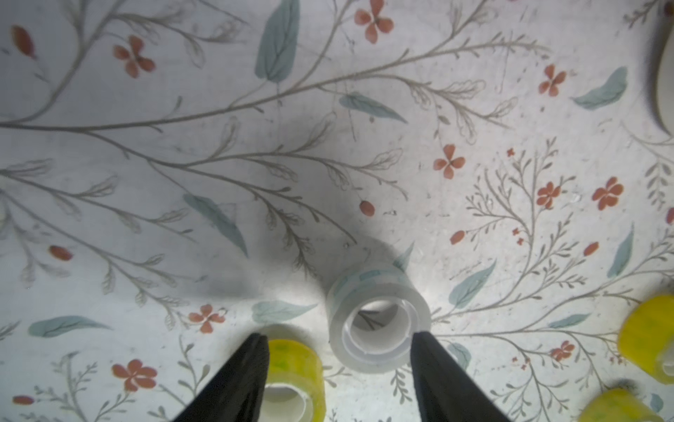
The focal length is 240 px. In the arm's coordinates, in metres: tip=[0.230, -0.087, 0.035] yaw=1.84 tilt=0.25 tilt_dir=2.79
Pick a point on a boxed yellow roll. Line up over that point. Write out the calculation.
Boxed yellow roll: pixel (616, 406)
Where the gripper would land: (334, 330)
Gap right in the image ≈ 0.195 m
Gap up in the image ≈ -0.088 m
Image right, in the arm's axes = (cos(yaw), sin(yaw)) = (cos(1.84), sin(1.84)) = (-0.266, 0.964)
Image up, in the arm's axes = (-sin(yaw), cos(yaw)) = (-0.964, -0.266)
Move = gap right · image right + gap up · image up = 0.195 · (-0.266, 0.964) + (-0.088) · (-0.964, -0.266) = (0.033, 0.211) m
Goal = tip + move = (0.230, -0.087) + (0.033, 0.211) = (0.263, 0.124) m
Distance to move = √(0.033² + 0.211²) = 0.214 m
Lined up before the move (within 0.02 m)? 0.214 ≥ 0.02, so no
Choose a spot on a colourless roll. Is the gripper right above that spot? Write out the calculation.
Colourless roll: pixel (370, 333)
Where the gripper would land: (334, 330)
Gap right in the image ≈ 0.020 m
Gap up in the image ≈ -0.016 m
Image right, in the arm's axes = (cos(yaw), sin(yaw)) = (cos(1.84), sin(1.84)) = (-0.266, 0.964)
Image up, in the arm's axes = (-sin(yaw), cos(yaw)) = (-0.964, -0.266)
Move = gap right · image right + gap up · image up = 0.020 · (-0.266, 0.964) + (-0.016) · (-0.964, -0.266) = (0.010, 0.024) m
Goal = tip + move = (0.230, -0.087) + (0.010, 0.024) = (0.240, -0.063) m
Distance to move = √(0.010² + 0.024²) = 0.026 m
Lined up (within 0.02 m)? 0.026 ≥ 0.02, so no
